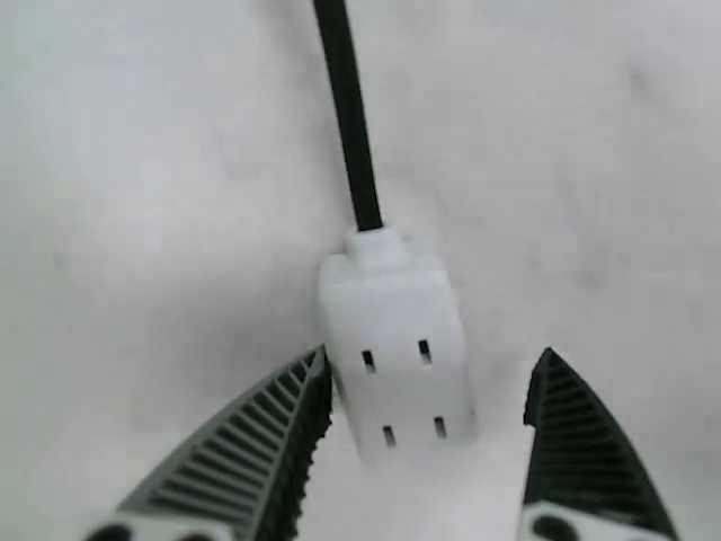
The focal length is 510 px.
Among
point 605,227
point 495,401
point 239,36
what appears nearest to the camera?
point 239,36

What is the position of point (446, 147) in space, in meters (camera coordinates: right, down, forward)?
(0.019, -0.027, 0.110)

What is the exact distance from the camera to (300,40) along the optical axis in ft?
0.328

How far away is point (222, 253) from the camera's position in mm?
120

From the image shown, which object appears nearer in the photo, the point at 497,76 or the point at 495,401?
the point at 497,76

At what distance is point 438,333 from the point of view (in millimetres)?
113

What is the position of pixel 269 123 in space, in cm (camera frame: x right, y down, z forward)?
(-1.9, -3.1, 10.7)

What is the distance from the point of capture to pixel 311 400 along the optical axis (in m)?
0.107

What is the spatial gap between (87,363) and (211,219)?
5.5 centimetres

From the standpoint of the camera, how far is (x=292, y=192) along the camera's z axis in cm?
11.4

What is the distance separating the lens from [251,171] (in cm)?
11.2

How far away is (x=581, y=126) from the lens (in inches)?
4.29

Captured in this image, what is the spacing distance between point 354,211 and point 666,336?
91 mm

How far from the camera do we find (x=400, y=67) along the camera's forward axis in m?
0.103

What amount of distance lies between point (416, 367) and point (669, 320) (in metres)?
0.070

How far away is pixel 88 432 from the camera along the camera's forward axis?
14.4 centimetres

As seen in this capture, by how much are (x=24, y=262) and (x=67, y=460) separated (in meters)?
0.065

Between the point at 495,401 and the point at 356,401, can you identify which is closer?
the point at 356,401

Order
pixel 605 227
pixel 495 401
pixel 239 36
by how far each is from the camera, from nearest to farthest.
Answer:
pixel 239 36
pixel 605 227
pixel 495 401

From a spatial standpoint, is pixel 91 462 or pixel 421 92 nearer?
pixel 421 92

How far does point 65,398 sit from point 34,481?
3.7cm

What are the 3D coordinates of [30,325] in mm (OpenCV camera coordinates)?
(-82, 14, 128)
